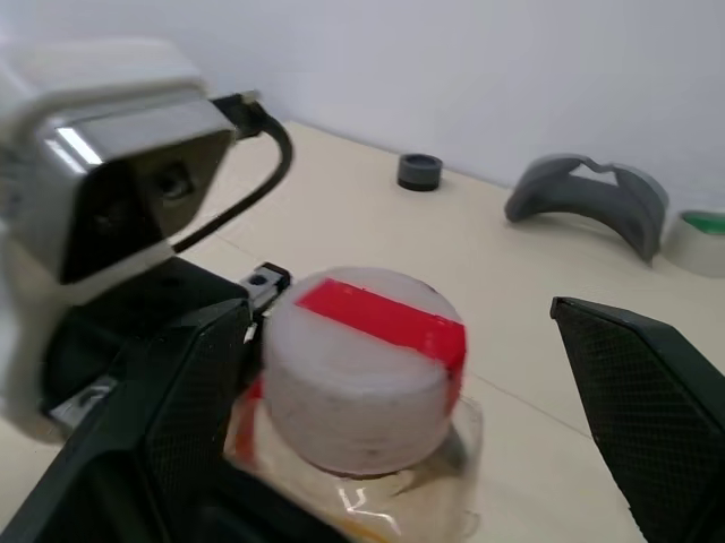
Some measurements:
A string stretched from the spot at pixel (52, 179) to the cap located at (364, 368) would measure 0.066 meters.
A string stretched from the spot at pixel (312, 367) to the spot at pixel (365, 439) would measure 0.018 meters.
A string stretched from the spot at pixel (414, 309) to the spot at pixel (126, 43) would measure 0.084 meters.
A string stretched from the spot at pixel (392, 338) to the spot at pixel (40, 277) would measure 0.081 meters.
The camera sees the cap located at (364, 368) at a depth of 0.086 meters.
